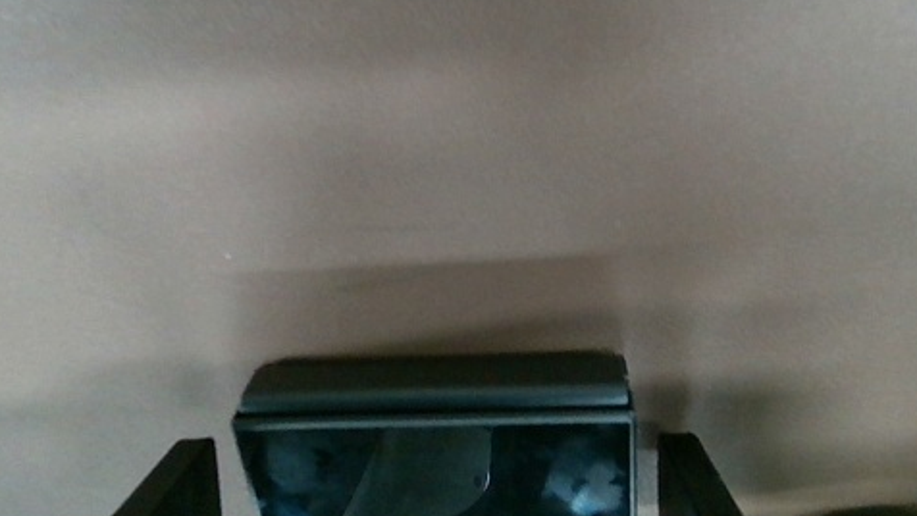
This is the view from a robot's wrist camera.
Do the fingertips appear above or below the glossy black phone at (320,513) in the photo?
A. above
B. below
A
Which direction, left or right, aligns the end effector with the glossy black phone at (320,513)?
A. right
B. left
B
